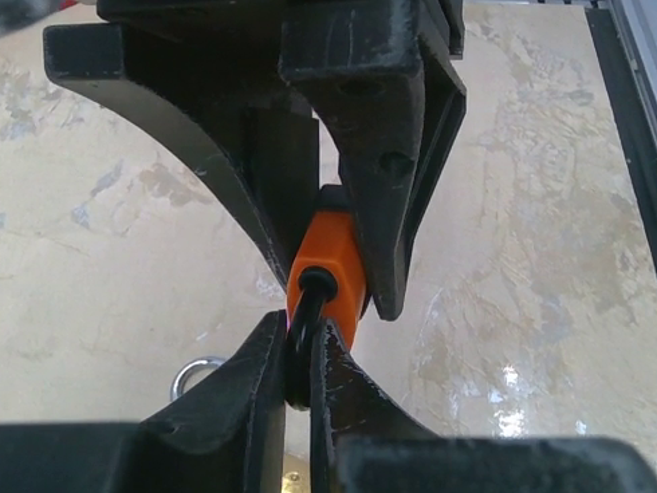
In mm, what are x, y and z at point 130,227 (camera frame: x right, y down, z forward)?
(-160, -16, 422)

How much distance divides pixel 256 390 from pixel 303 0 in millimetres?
68

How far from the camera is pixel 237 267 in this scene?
1.303 feet

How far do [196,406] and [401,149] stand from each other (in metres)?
0.07

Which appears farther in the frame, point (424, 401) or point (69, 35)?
point (424, 401)

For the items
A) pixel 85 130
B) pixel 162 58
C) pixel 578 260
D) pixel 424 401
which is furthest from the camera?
pixel 85 130

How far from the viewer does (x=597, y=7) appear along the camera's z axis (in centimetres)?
59.4

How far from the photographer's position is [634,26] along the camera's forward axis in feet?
1.76

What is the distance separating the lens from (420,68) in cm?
8.7

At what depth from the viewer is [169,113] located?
0.377ft

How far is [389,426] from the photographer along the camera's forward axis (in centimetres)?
7.7

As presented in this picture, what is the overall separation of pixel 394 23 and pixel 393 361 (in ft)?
0.96

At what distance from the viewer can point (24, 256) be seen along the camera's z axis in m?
0.41

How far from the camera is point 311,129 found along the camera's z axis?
0.585ft

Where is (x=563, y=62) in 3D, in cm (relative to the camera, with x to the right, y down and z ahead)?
(23.4, -18.3, 51.4)

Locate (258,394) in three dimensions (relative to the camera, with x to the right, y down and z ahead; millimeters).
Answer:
(-12, 26, 92)

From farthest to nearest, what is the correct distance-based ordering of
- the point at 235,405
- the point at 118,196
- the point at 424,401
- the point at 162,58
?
the point at 118,196 → the point at 424,401 → the point at 162,58 → the point at 235,405

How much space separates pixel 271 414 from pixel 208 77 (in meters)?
0.08

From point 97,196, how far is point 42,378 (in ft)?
0.52

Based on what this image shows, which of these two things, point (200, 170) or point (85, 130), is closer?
point (200, 170)

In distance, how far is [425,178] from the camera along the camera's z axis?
0.16 m

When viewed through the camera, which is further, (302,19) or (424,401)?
(424,401)

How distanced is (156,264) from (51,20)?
37.4cm
